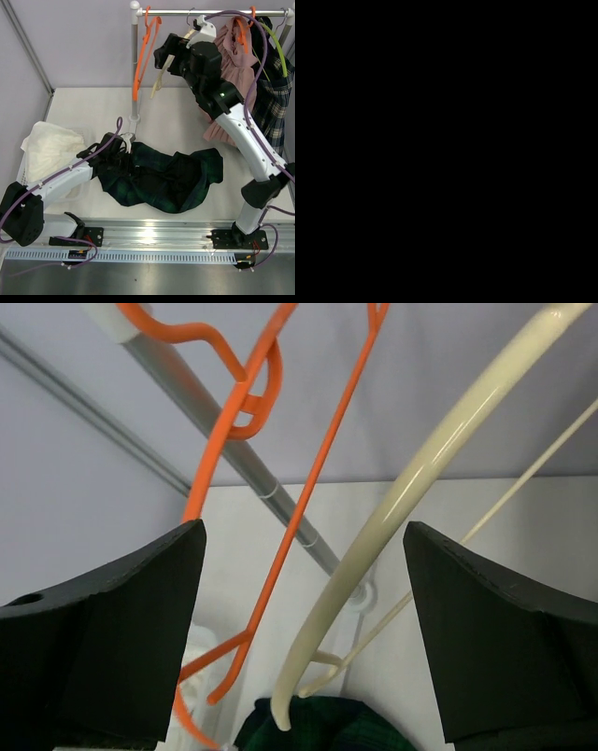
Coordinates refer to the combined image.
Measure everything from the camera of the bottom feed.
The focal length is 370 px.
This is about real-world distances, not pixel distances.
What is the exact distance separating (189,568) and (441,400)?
46.4 centimetres

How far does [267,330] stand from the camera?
0.647 feet

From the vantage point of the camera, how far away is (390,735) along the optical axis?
1.578 feet

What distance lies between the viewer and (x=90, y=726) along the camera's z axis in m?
0.073

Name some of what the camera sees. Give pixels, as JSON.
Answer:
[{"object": "cream hanger", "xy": [420, 481]}, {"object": "orange hanger", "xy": [308, 490]}]

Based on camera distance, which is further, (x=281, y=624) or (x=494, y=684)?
(x=281, y=624)

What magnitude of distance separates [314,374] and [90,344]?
1.162 feet

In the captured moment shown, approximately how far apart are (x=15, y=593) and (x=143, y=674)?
2.306 feet

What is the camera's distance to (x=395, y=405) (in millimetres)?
509

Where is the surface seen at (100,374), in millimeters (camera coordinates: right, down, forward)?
(-341, -248, 618)

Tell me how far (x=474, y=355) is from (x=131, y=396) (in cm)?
56.0

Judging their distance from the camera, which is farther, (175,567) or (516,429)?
(516,429)

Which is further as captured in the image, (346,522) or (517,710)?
(346,522)

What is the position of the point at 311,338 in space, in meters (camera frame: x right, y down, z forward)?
(0.015, -0.224, 0.448)

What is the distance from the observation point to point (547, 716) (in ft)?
0.213

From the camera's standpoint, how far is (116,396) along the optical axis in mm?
665

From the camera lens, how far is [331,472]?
0.700 metres

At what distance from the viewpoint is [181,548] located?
11.6 cm
